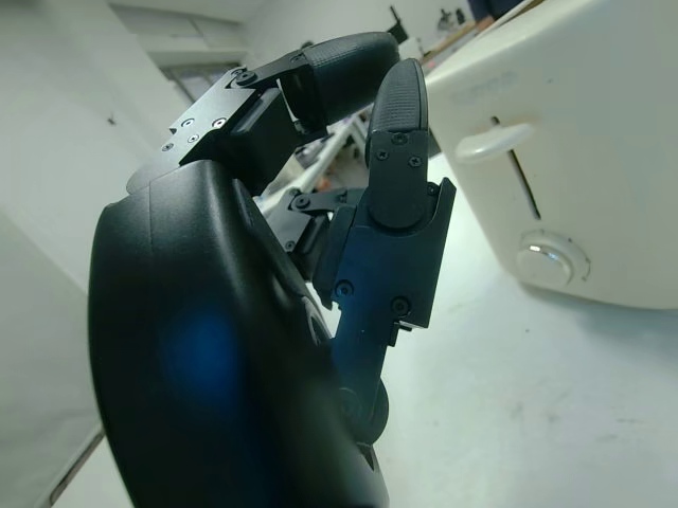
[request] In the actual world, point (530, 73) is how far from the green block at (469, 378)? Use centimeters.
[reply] I can't see the green block here.
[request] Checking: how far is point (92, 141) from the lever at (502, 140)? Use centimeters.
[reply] I'd say 224.4 centimetres.
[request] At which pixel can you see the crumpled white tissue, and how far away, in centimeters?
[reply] I don't see a crumpled white tissue.
